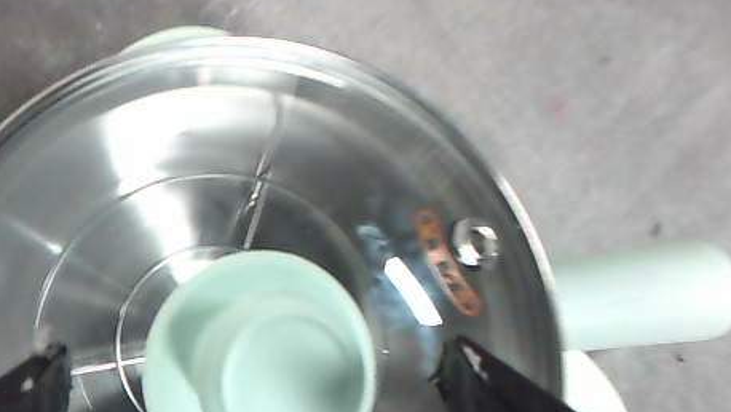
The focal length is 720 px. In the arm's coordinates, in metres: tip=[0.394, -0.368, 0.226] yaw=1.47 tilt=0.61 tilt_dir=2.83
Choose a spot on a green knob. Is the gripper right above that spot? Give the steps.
Green knob: pixel (265, 368)
Where the gripper would land: (262, 363)
Error right in the picture ≈ 0.000 m
Error up in the picture ≈ -0.001 m
Picture right, in the arm's axes = (cos(yaw), sin(yaw)) = (cos(1.47), sin(1.47)) = (0.101, 0.995)
Picture up, in the arm's axes = (-sin(yaw), cos(yaw)) = (-0.995, 0.101)
Move = error right × picture right + error up × picture up = 0.000 × (0.101, 0.995) + (-0.001) × (-0.995, 0.101) = (0.001, 0.000) m
New position = tip + move = (0.394, -0.368) + (0.001, 0.000) = (0.395, -0.368) m
Distance to move = √(0.001² + 0.000²) = 0.001 m
Lined up (within 0.02 m)? 0.001 < 0.02, so yes
